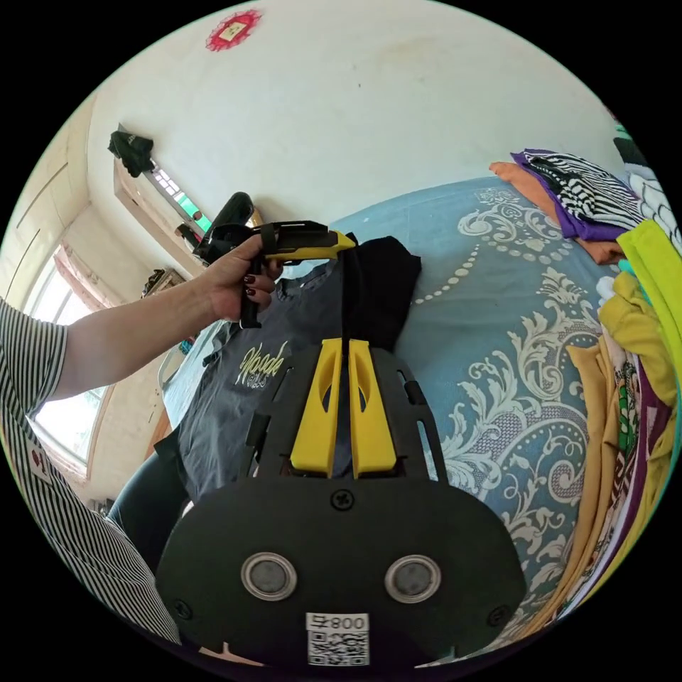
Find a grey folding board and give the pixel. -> no grey folding board visible
